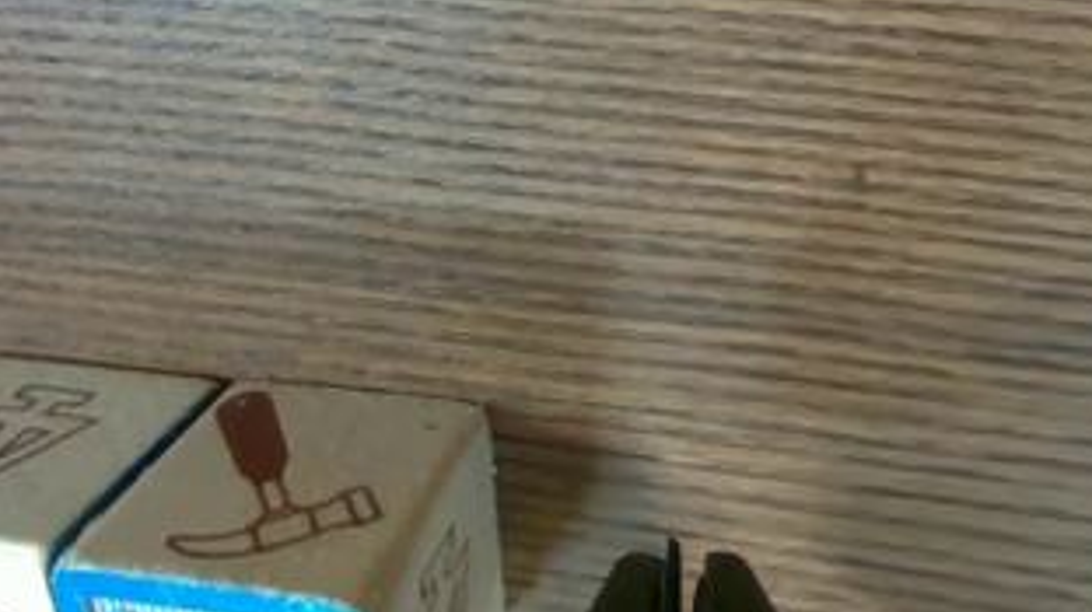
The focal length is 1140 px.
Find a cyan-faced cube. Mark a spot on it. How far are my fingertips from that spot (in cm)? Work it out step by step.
Where the fingertips would meet: at (680, 605), depth ≈ 9.5 cm
Cyan-faced cube: at (278, 582), depth ≈ 9.4 cm
Forward = object depth - fingertip depth = 9.4 - 9.5 = -0.1 cm
Right of the fingertips ≈ -3.4 cm
Down from the fingertips ≈ -0.2 cm
Straight-line distance = sqrt(forward^2 + right^2 + down^2) = sqrt((-0.1)^2 + (-3.4)^2 + (-0.2)^2) = 3.4 cm
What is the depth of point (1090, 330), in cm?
10.4
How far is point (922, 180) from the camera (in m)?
0.101
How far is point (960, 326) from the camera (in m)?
0.106
